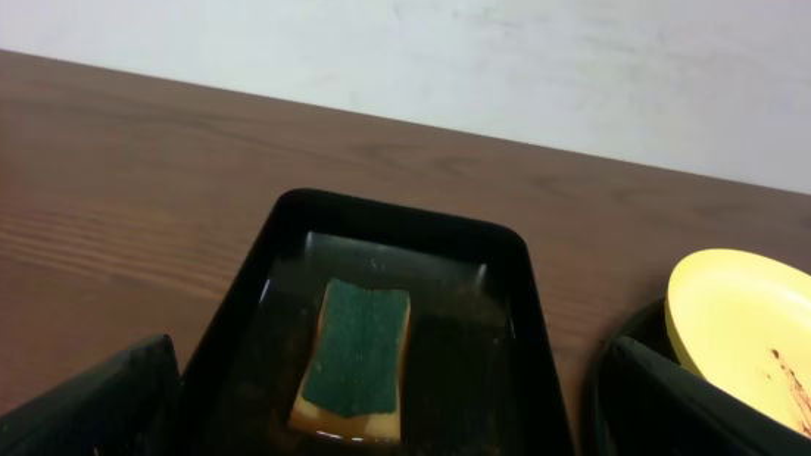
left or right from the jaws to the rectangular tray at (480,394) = right
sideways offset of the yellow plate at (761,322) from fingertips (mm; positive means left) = -276
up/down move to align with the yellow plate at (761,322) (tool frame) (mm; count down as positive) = 170
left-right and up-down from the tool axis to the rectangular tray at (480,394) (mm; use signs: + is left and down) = (-53, 159)
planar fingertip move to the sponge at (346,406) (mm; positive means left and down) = (23, 139)
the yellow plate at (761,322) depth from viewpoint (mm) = 352
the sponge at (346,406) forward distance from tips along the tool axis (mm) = 104
